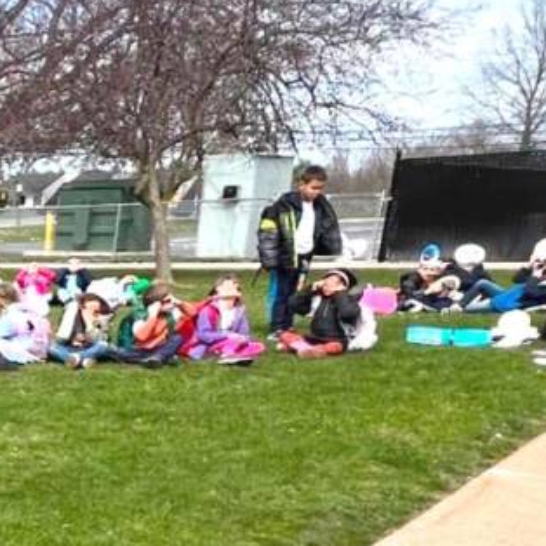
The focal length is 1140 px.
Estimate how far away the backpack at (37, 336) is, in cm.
962.5
